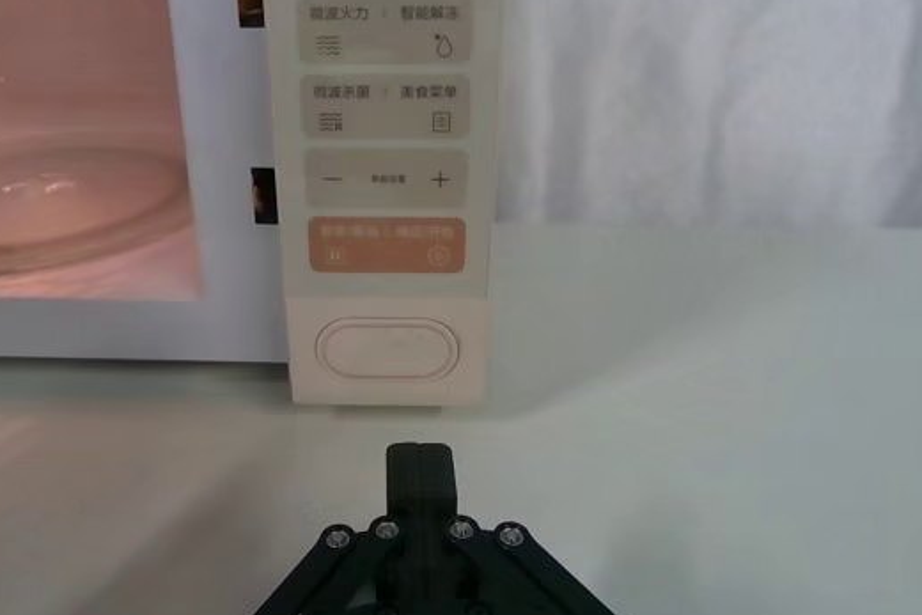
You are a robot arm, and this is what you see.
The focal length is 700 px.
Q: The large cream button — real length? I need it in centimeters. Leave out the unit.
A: 5.7
